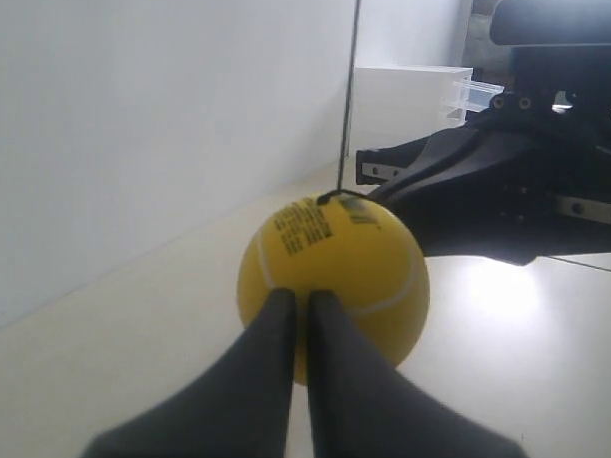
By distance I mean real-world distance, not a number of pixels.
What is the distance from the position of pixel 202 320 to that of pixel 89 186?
0.662 ft

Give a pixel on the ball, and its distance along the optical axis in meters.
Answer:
(336, 268), 0.124 meters

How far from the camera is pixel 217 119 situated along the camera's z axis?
0.744 metres

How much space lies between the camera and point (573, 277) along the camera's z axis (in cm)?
69.0

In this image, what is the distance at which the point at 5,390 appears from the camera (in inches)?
17.31

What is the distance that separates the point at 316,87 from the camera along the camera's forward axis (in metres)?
1.000

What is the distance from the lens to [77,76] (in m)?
0.513

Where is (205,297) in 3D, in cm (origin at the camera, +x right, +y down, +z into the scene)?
(-12.0, 8.2, 59.4)

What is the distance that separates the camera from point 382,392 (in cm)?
7.3

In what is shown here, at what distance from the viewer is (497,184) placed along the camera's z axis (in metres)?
0.193

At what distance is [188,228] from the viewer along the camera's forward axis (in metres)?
0.758

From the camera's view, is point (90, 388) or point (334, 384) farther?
point (90, 388)

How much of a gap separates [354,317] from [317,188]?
0.871 metres

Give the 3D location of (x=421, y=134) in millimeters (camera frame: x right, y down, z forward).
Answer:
(277, -226, 1169)

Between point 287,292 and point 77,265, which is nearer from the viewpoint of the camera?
point 287,292

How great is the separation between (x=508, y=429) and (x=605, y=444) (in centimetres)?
7.7

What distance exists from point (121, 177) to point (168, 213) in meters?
0.114

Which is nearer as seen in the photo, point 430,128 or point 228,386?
point 228,386
